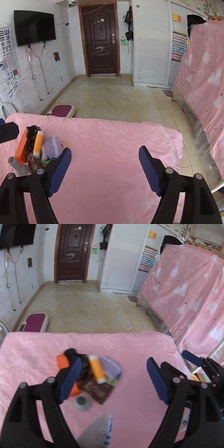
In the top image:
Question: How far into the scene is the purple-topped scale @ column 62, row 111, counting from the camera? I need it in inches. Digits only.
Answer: 56.3

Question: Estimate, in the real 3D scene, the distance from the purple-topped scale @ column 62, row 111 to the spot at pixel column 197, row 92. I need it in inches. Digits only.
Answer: 71.8

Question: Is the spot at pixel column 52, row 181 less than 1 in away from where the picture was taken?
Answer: no

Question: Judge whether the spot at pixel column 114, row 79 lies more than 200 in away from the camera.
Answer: no

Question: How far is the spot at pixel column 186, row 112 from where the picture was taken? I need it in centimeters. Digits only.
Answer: 142.1

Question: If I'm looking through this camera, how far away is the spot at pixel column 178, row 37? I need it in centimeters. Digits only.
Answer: 162.8

